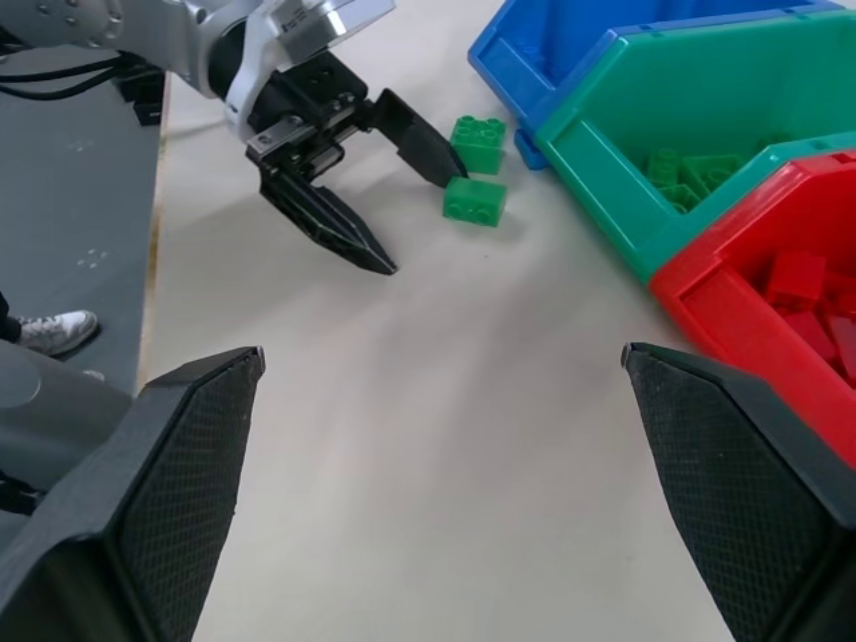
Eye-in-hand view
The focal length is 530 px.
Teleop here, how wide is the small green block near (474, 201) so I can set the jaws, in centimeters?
It measures about 2.3cm.
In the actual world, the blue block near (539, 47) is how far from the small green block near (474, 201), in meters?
Just about 0.164m.
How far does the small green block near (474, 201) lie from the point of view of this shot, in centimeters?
28.7cm from the camera.
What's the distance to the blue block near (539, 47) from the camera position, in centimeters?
Around 37.3cm.
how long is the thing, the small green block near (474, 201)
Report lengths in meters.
Estimated 0.032m.
